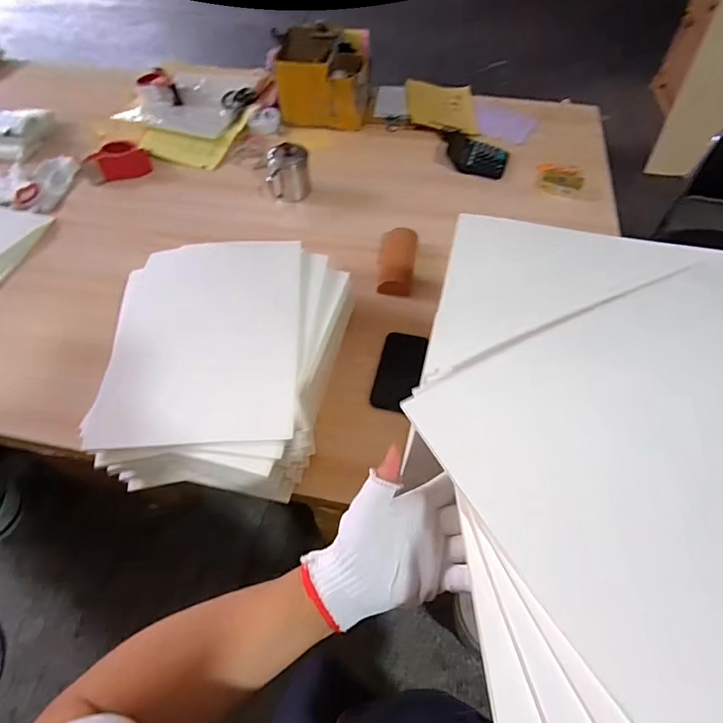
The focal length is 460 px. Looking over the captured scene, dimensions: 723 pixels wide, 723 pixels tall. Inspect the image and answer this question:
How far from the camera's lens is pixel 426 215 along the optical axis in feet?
3.587

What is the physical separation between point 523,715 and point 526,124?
1.328m

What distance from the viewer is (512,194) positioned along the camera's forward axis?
108.2 centimetres

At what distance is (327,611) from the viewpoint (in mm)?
360

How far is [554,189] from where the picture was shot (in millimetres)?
1080

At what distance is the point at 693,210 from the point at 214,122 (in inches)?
53.12

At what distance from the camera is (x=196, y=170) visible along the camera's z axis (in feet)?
3.788

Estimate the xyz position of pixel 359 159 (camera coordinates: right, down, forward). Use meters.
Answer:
(-0.004, -0.512, 1.179)

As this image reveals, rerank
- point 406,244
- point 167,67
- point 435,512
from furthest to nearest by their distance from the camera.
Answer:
point 167,67 > point 406,244 > point 435,512

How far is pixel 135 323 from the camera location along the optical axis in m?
0.697

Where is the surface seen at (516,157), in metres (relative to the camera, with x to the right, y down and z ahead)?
(0.390, -0.513, 1.167)

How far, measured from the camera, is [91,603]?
4.899 feet

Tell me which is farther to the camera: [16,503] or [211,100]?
[16,503]

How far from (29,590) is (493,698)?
1566 millimetres

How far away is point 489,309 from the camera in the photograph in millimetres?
471

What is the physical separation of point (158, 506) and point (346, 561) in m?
1.380

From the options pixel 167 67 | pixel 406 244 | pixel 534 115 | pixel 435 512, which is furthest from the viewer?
pixel 167 67

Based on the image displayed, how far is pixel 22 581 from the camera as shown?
1437 mm

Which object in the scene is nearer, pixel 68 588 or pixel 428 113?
pixel 428 113

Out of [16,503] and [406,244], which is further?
[16,503]

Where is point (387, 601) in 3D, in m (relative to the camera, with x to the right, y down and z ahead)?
(0.020, 0.187, 0.364)

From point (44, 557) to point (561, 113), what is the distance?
204.8 centimetres

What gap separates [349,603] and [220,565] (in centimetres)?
127.4
